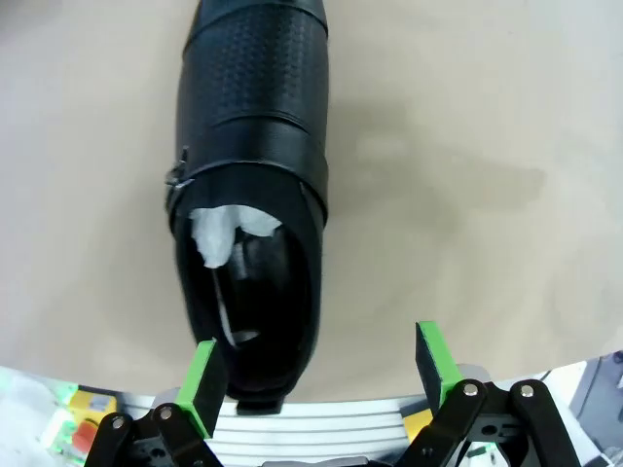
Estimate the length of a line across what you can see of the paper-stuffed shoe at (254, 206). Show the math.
Physical size ~ 7.3 cm
Opposite edges: (165, 206), (326, 207)
Size in pixels = sqrt((326 - 165)**2 + (207 - 206)**2) = 161 px
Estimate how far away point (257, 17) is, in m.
0.158
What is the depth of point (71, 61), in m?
0.191
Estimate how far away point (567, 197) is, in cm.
23.9
